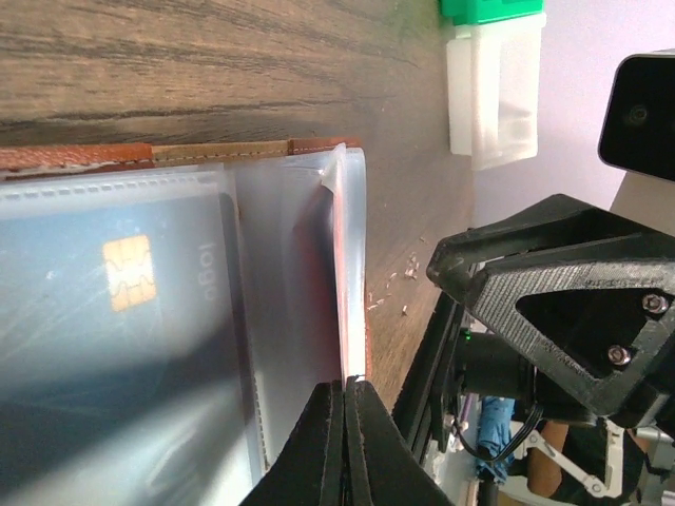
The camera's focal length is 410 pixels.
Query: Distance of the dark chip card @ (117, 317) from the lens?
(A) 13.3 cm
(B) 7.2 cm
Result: B
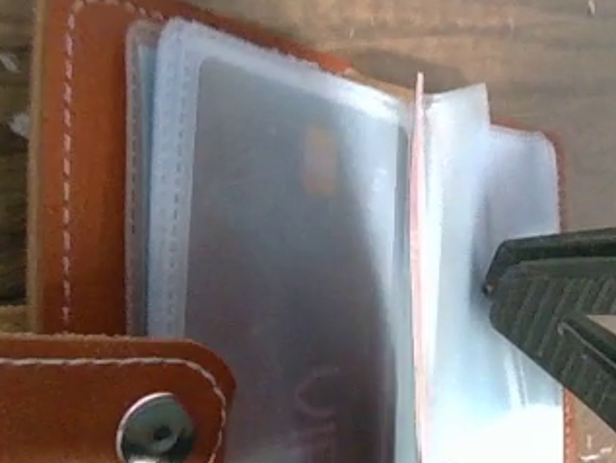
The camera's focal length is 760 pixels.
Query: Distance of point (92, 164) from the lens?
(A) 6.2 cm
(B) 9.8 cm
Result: B
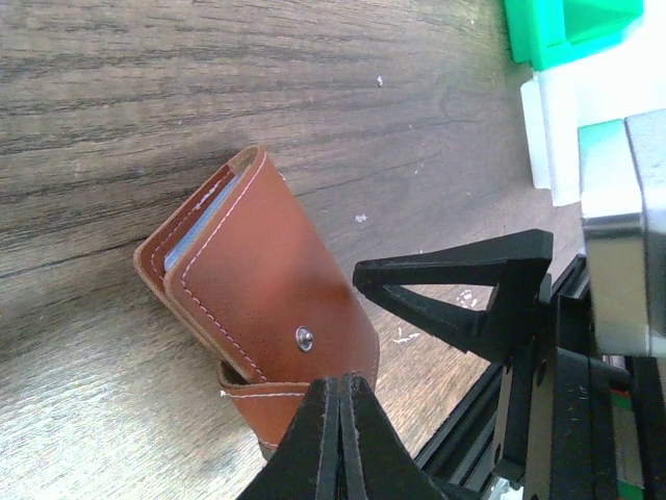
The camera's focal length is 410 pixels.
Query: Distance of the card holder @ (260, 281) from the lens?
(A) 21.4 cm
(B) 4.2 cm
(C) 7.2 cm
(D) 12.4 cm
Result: D
